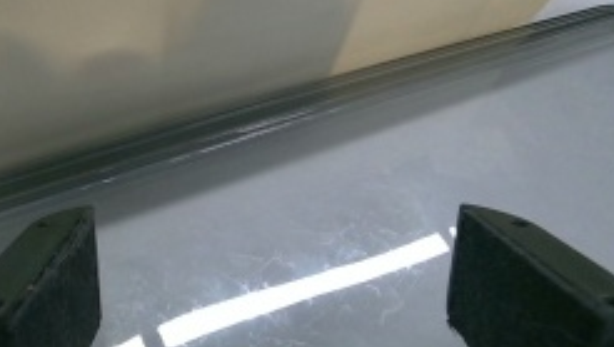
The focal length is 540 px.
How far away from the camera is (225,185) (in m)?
0.145

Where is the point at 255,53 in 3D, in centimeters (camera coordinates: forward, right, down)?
(14.5, -1.4, -3.1)

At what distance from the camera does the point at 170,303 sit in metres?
0.120

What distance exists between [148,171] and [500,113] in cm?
11.5

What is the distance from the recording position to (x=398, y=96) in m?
0.183

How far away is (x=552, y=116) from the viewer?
19.4 centimetres

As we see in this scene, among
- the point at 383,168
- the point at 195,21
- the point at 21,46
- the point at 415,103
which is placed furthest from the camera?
the point at 415,103

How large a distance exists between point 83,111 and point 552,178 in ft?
0.448

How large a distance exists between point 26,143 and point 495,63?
0.519 feet

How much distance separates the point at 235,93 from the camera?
15.3 cm

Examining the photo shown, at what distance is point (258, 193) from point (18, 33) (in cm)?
7.1

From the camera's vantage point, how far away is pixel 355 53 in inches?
6.77

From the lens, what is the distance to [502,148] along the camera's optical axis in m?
0.179

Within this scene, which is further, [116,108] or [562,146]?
[562,146]

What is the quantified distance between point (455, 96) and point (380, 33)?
0.120 ft

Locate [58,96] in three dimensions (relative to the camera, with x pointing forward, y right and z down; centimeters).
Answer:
(11.7, -5.6, -1.8)

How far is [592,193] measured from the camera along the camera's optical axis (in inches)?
6.89

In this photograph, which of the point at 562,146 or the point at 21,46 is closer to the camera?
the point at 21,46

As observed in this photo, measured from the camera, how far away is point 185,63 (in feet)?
0.437

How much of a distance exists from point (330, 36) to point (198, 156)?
50 mm

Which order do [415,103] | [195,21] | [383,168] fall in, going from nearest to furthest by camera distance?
[195,21]
[383,168]
[415,103]

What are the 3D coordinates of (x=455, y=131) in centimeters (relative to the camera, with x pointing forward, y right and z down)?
(17.9, 4.5, -1.3)

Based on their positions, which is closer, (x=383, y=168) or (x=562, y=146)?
(x=383, y=168)
